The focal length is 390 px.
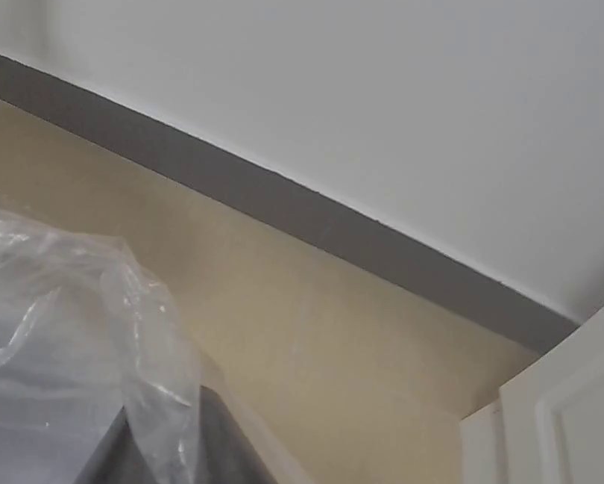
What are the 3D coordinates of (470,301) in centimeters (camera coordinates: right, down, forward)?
(28.6, 10.1, 66.8)

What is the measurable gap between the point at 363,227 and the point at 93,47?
500 millimetres

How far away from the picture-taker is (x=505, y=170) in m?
0.53

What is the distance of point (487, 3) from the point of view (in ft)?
1.33

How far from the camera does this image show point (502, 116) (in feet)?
1.60

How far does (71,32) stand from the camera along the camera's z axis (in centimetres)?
46.0

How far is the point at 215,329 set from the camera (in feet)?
1.48

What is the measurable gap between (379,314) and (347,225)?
14.1 centimetres

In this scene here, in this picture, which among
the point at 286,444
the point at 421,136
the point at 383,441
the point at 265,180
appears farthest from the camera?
the point at 265,180

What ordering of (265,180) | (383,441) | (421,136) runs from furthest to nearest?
(265,180)
(421,136)
(383,441)

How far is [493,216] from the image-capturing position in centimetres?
57.5

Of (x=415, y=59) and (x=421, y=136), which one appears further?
(x=421, y=136)

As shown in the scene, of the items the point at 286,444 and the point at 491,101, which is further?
the point at 491,101

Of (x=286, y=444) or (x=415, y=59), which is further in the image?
(x=415, y=59)

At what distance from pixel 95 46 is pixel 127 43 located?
0.06m

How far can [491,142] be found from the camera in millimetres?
509

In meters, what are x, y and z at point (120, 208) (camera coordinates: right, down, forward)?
(-0.257, -0.046, 0.510)

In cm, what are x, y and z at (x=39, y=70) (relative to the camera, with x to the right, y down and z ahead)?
(-42.5, -28.6, 49.7)

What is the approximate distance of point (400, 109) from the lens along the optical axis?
498 millimetres

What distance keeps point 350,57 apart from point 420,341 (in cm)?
41.7

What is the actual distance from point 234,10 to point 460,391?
61.2 cm

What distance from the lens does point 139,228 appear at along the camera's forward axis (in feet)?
1.64

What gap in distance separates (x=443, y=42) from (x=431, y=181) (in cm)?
18.7
